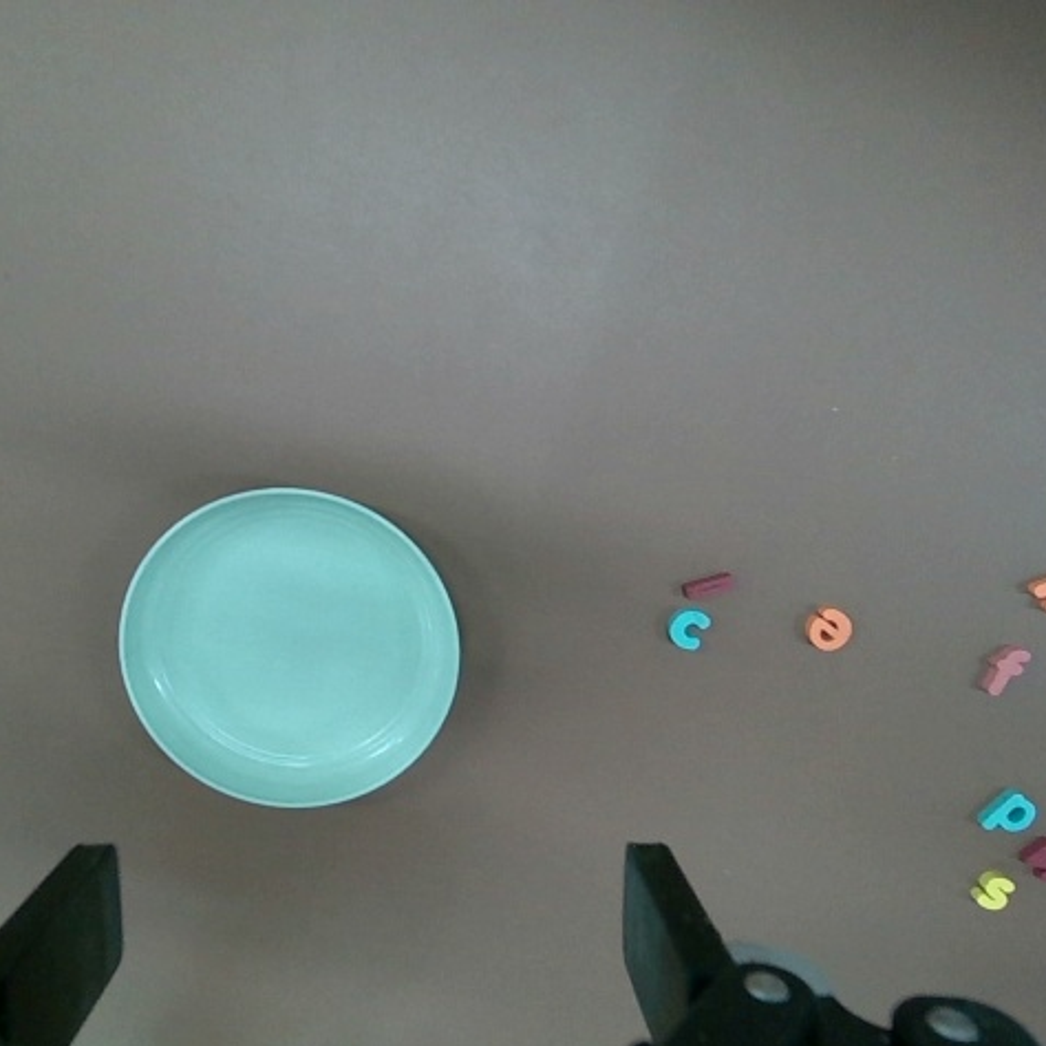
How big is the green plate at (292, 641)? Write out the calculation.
Actual span ≈ 19.7 cm
Edges: (120, 647), (457, 647)
Span in pixels = 457 − 120 = 337 px
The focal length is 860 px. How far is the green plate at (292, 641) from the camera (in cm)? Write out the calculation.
Depth = focal length × actual span ÷ span in pixels = 860 × 19.7 ÷ 337 = 50.3 cm
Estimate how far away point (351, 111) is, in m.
0.451
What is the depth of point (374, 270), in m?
0.471
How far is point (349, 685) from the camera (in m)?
0.521
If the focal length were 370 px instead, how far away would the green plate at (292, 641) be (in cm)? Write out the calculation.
Depth = focal length × actual span ÷ span in pixels = 370 × 19.7 ÷ 337 = 21.6 cm
